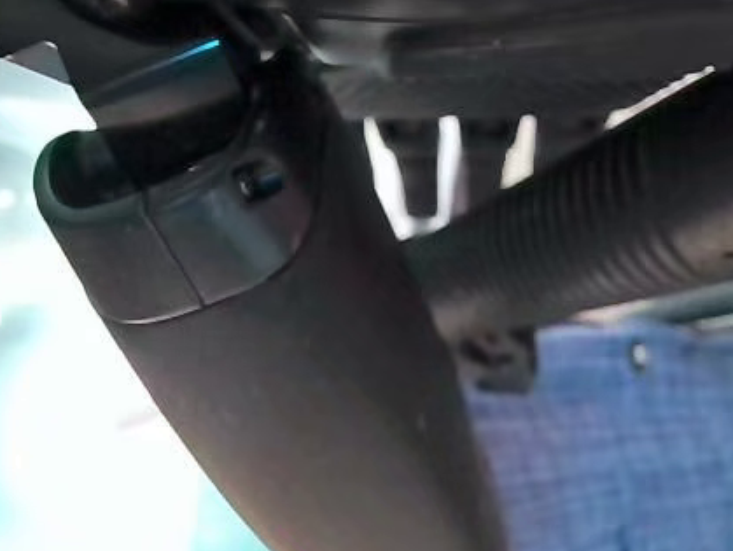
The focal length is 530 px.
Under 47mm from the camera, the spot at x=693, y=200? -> no
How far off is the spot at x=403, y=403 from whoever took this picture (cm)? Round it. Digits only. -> 7
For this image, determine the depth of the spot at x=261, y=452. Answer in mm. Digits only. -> 67
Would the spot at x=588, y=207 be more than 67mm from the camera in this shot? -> yes
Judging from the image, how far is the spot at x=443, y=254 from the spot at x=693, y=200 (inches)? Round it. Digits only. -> 2
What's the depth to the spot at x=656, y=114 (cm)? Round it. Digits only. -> 8
